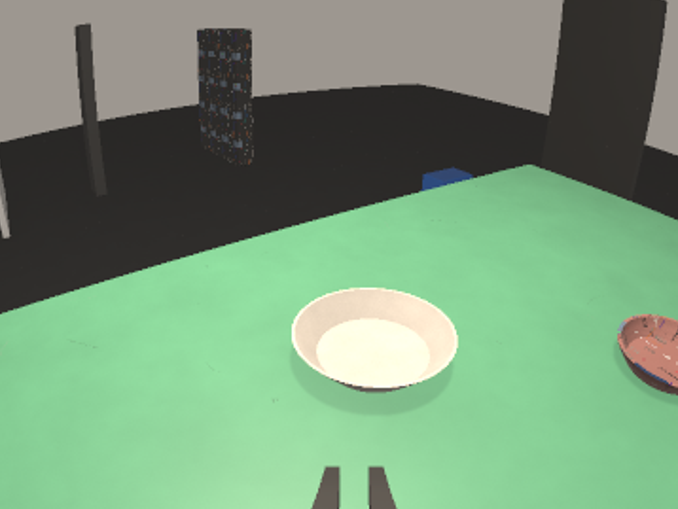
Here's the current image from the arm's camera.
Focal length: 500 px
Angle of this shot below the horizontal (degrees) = 28
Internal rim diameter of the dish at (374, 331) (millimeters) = 92
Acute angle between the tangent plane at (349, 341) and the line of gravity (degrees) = 90
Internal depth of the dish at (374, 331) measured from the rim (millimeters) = 15
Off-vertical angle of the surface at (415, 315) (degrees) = 41
